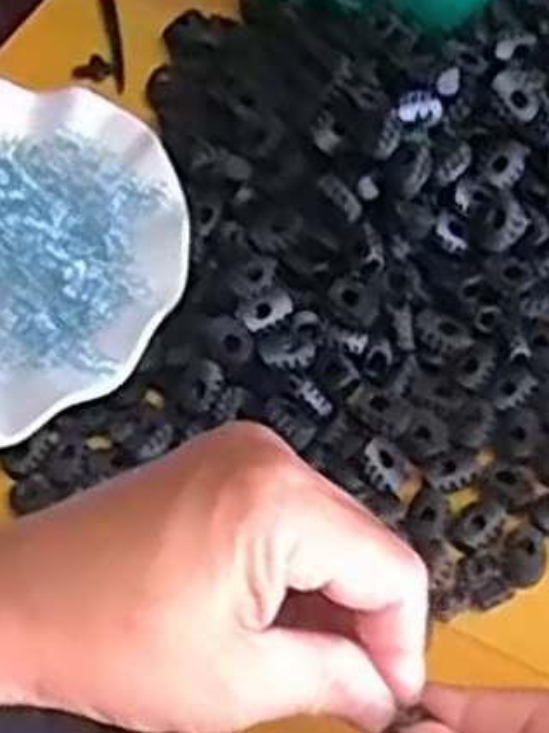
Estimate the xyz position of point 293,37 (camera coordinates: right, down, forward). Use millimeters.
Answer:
(9, -148, 591)

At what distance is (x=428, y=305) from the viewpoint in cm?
49.2

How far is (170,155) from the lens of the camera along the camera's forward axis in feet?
1.831

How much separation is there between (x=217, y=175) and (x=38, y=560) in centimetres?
26.3

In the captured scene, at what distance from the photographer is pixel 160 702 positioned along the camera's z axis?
305 mm

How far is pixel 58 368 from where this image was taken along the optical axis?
0.498m

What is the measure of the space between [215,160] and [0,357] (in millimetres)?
123

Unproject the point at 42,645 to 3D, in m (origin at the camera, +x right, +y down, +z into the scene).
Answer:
(-0.058, 0.069, 0.299)

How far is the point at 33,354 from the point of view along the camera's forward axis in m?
0.508

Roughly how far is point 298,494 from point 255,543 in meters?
0.017

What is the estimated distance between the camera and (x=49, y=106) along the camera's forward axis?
1.877 feet

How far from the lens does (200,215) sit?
1.749 feet

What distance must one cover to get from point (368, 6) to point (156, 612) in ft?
1.157

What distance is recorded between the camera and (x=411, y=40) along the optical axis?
539 millimetres

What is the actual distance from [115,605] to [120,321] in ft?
0.720

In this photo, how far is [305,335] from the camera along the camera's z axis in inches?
19.30

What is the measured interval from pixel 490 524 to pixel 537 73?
0.192 meters

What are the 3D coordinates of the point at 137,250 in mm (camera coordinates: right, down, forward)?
(-56, -46, 522)
